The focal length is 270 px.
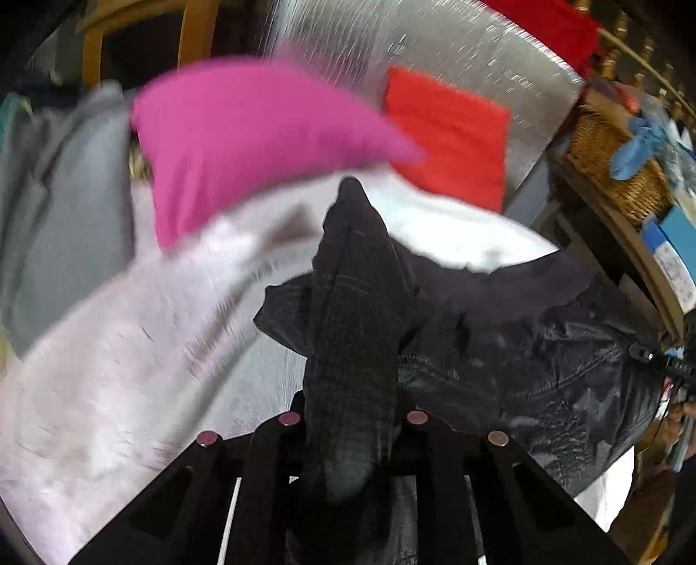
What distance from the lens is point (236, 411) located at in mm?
203

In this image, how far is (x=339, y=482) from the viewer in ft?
0.201

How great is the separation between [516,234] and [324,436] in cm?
67.9

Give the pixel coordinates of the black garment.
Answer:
(543, 370)

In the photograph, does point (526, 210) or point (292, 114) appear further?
point (526, 210)

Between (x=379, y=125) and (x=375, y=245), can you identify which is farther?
(x=379, y=125)

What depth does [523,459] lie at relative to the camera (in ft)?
0.169

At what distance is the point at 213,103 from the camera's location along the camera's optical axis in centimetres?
20.0

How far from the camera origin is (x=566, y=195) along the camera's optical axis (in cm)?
75.0

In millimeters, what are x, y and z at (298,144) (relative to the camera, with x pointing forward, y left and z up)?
(249, 54, 165)

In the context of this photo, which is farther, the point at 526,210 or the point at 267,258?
the point at 526,210

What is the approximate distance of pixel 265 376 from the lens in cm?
23.0

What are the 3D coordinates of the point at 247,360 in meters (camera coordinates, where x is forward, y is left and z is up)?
(0.234, 0.095, -0.059)

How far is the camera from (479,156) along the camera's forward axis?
1.919 feet

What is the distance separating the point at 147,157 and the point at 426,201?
46.7 centimetres

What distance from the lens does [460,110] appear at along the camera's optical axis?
55.1 cm

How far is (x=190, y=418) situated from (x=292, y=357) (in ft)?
0.378

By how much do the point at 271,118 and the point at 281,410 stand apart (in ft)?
0.934
